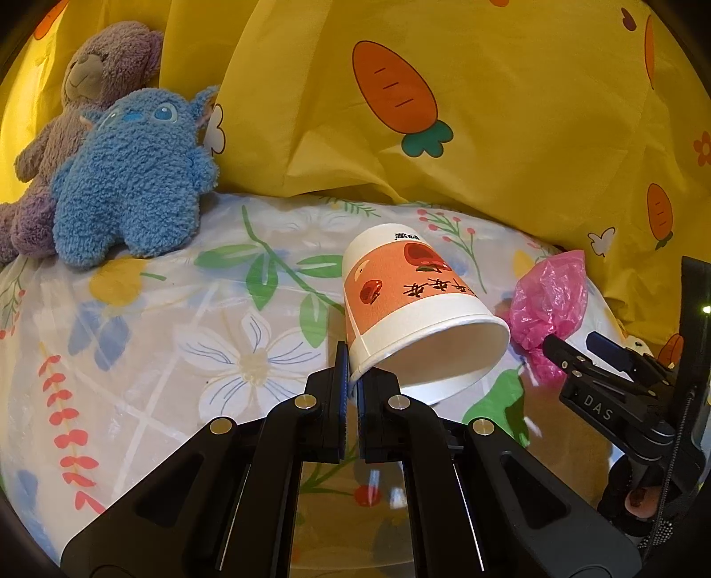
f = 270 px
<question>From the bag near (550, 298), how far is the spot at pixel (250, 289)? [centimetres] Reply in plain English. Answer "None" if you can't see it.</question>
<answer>The Euclidean distance from the bag near (550, 298) to the spot at pixel (250, 289) measures 23 cm.</answer>
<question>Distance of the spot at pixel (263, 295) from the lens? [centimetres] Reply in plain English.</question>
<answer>The spot at pixel (263, 295) appears at a camera distance of 19 cm.</answer>
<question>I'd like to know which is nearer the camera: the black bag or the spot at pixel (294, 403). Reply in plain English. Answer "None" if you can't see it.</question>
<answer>None</answer>
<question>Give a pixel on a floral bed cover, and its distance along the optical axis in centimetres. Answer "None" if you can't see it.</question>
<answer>(133, 337), 14 cm</answer>
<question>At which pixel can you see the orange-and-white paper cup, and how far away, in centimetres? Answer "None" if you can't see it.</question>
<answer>(413, 284), 10 cm</answer>
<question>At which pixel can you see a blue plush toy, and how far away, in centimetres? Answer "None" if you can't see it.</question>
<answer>(133, 178), 16 cm</answer>
